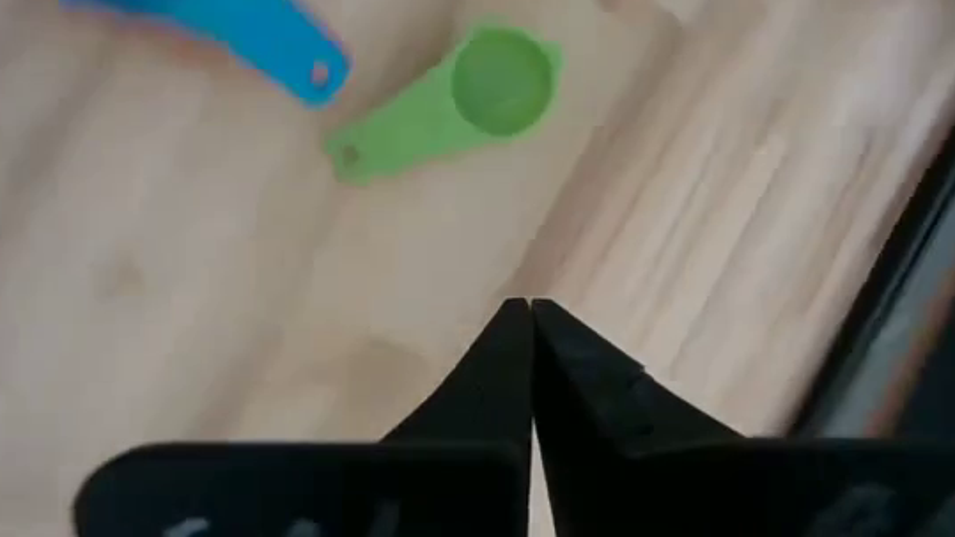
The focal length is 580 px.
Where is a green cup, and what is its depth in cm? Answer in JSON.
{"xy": [481, 96], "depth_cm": 32.1}
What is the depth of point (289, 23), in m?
0.25
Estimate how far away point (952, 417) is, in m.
0.49
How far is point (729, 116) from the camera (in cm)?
39.8
